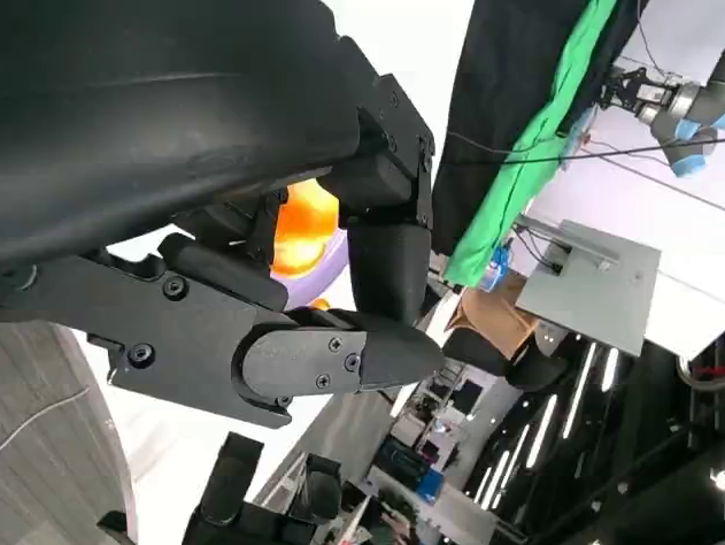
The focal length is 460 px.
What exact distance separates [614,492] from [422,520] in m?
2.721

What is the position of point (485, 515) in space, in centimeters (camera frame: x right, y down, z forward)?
(148.5, 295.0, 539.1)

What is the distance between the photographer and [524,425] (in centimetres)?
560.1

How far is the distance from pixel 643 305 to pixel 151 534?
1.362 metres

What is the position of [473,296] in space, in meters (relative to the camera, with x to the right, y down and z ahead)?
(0.343, 0.073, 1.392)

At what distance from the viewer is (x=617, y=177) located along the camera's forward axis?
2.028 meters

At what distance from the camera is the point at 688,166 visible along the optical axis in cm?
122.5

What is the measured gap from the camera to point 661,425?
3.667 metres

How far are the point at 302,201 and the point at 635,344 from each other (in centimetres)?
121.2

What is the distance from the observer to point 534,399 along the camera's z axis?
18.358 ft

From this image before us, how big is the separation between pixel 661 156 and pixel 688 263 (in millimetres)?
515

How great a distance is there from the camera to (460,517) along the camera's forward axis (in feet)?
17.877

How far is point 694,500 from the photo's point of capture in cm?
275.3

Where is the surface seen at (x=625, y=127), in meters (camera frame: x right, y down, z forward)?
(1.123, -0.623, 1.907)

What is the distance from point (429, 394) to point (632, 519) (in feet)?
9.241

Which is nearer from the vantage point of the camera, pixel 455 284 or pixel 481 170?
pixel 481 170

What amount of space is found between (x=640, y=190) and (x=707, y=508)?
2.109m

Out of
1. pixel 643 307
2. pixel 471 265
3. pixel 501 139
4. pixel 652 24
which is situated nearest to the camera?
pixel 501 139

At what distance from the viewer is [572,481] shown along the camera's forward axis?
14.828 ft

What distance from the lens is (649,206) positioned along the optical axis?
200.9cm

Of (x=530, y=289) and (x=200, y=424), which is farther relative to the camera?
(x=530, y=289)

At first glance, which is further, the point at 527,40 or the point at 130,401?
the point at 527,40

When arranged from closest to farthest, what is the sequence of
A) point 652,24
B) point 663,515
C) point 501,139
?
point 501,139 < point 652,24 < point 663,515
